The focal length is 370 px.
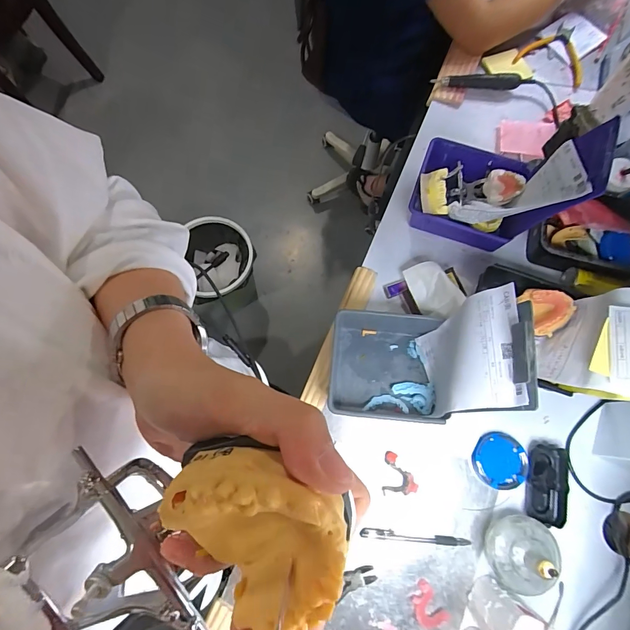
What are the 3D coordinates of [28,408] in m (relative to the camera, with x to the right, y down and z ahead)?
(-0.140, 0.046, 0.180)

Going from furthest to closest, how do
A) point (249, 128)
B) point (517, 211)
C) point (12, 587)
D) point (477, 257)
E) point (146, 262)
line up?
point (249, 128)
point (477, 257)
point (517, 211)
point (146, 262)
point (12, 587)

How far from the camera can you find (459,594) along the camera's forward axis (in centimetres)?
50.8

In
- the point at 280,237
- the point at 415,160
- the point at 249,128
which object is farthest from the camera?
the point at 249,128

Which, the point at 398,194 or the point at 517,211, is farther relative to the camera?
the point at 398,194

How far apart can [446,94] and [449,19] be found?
0.15 metres

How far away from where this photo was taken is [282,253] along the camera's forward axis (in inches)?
63.58

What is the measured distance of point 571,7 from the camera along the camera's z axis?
80.8 centimetres

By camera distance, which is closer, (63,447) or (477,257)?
(63,447)

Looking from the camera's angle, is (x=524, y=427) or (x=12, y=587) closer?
(x=12, y=587)

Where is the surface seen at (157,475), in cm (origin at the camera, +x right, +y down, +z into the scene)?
(-8.0, 8.2, 18.5)

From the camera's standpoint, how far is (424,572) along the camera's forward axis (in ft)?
1.68

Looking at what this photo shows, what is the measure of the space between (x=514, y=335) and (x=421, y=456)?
0.790 ft

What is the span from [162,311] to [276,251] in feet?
4.85

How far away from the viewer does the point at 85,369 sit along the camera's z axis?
20.5cm

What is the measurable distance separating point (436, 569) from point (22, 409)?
1.834 ft

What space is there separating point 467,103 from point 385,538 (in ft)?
2.63

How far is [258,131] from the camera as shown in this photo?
184.1cm

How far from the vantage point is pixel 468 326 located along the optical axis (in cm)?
48.4

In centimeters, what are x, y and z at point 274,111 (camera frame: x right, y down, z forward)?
(-18.3, -92.0, 169.6)

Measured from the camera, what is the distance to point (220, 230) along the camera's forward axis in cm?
128.4

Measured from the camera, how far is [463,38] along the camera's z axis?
2.571ft

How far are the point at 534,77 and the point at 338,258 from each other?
91.7 cm
